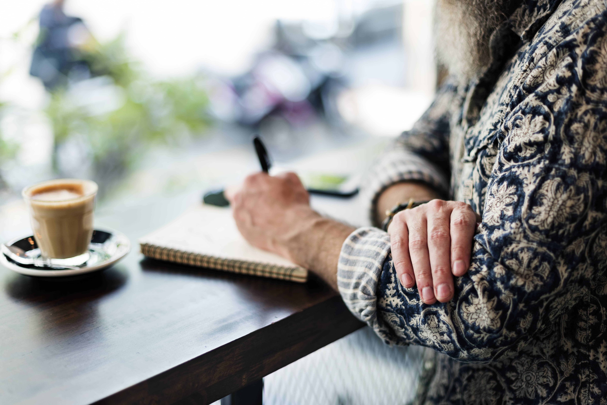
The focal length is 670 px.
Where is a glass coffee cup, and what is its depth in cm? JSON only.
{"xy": [62, 218], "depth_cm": 66.5}
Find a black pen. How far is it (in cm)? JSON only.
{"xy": [262, 154], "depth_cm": 75.7}
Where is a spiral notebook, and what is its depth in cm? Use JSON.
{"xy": [215, 246], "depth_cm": 71.2}
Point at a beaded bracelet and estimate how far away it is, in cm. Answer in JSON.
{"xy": [397, 210], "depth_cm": 70.3}
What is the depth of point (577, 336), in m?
0.58
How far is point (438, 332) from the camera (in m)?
0.56
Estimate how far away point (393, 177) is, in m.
0.81
